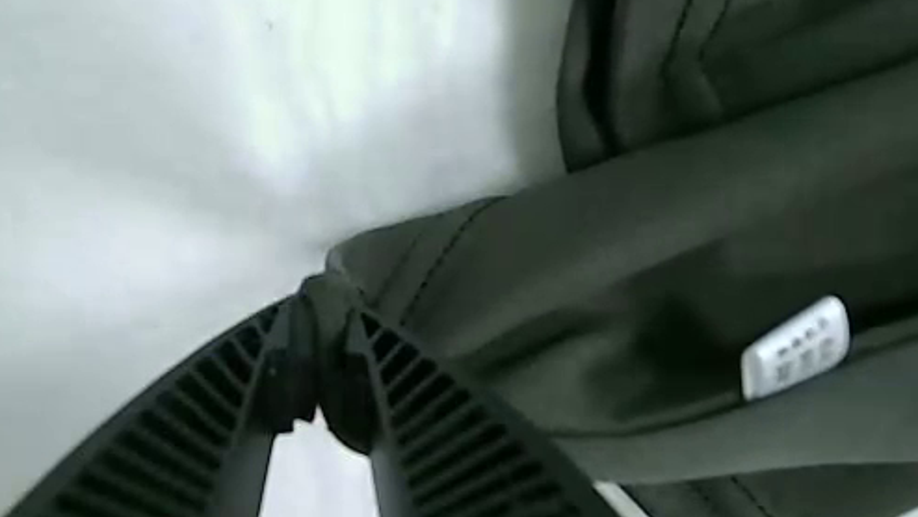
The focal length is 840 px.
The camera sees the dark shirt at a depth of 0.138 m.
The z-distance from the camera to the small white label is 0.143 m.
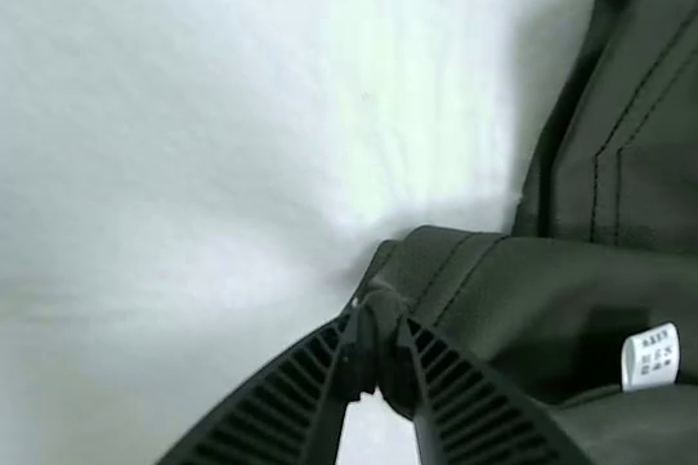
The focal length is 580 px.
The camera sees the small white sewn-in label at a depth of 0.147 m.
